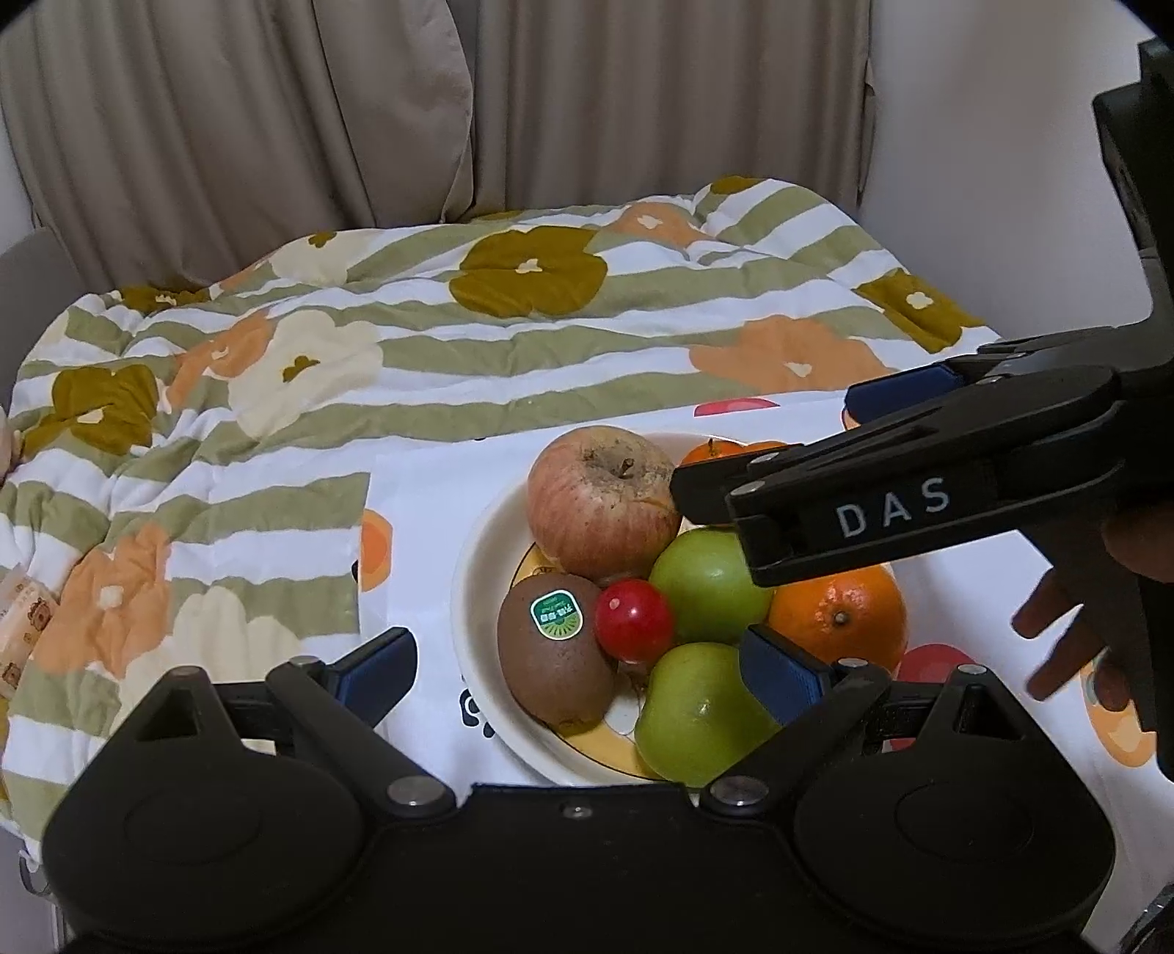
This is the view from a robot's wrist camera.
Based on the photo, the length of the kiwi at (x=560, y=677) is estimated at 6 centimetres.
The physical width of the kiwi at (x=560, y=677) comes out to 4 centimetres.
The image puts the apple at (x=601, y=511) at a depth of 21 centimetres.
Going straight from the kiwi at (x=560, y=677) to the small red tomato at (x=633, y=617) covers 4 centimetres.
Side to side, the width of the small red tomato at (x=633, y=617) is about 3 centimetres.
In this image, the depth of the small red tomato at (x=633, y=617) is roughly 19 centimetres.
